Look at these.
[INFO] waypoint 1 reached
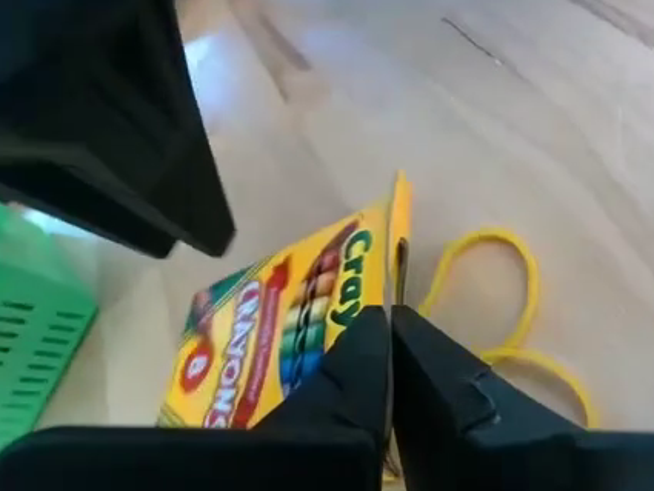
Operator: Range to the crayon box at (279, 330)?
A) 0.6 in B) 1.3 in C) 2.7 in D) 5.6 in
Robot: D
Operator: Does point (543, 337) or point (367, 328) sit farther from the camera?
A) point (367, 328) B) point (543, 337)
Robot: B
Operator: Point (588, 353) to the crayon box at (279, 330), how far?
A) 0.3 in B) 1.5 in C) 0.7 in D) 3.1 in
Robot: D
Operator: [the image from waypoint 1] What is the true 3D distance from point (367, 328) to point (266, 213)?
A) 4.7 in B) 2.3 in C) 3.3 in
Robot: A
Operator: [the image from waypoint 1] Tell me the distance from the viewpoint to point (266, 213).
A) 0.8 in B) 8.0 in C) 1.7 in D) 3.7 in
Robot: B
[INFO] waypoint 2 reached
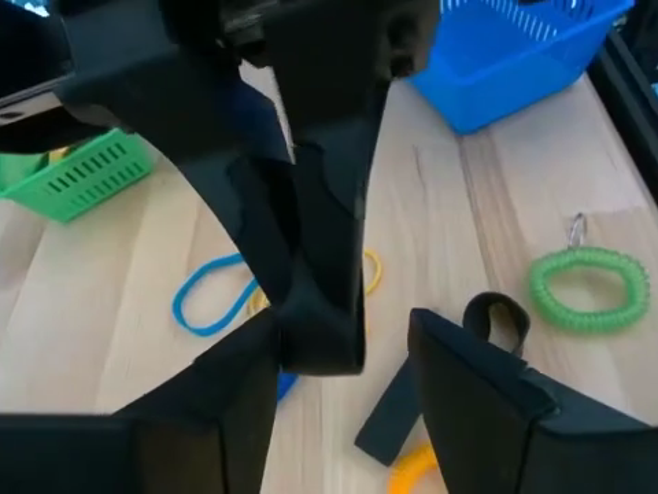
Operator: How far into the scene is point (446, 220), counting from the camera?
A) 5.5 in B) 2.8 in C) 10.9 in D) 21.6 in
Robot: C
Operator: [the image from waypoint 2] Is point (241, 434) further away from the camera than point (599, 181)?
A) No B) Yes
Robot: A
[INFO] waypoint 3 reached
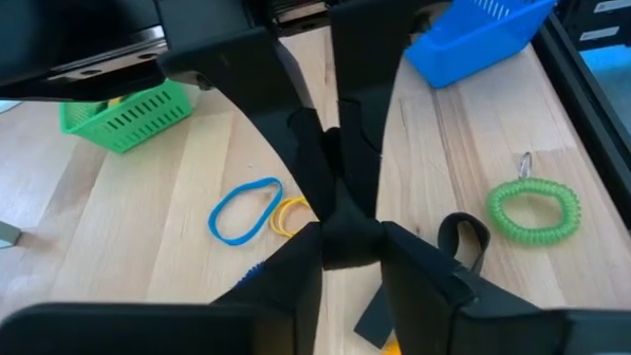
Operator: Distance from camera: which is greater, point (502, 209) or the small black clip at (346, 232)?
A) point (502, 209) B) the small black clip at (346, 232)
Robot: A
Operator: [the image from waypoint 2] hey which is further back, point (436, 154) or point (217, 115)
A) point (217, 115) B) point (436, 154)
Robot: B
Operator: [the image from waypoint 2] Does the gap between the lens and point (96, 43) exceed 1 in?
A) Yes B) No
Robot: A
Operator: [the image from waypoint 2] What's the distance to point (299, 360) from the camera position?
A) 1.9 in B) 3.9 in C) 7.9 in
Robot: B
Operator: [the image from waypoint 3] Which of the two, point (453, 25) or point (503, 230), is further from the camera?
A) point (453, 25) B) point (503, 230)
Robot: A
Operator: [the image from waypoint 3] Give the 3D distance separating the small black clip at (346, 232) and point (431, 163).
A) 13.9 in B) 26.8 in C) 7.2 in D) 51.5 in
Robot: C
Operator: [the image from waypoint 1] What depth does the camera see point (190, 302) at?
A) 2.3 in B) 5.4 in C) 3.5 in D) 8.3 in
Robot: D
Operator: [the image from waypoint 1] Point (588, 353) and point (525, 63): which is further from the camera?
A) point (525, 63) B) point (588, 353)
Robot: A
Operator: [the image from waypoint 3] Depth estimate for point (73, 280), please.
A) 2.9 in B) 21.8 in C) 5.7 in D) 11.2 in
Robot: D
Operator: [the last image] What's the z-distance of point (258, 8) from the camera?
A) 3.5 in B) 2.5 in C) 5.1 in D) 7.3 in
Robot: A
